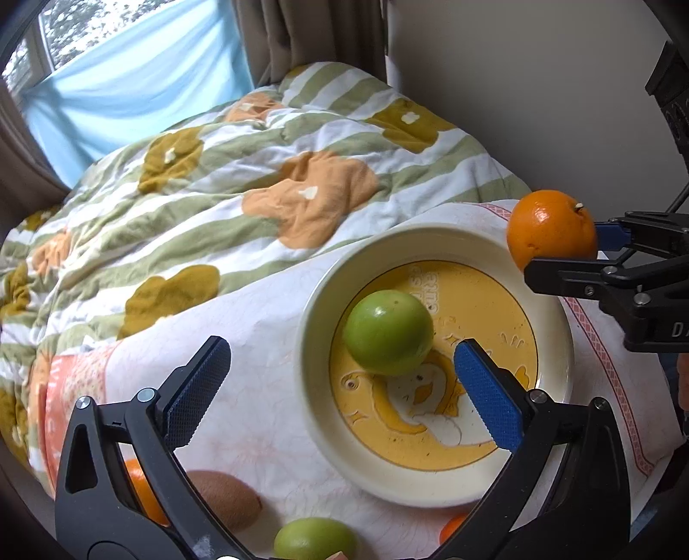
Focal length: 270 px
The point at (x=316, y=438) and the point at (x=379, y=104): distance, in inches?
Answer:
32.0 inches
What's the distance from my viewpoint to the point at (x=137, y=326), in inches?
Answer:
15.0 inches
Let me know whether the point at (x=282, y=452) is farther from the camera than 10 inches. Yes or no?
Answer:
no
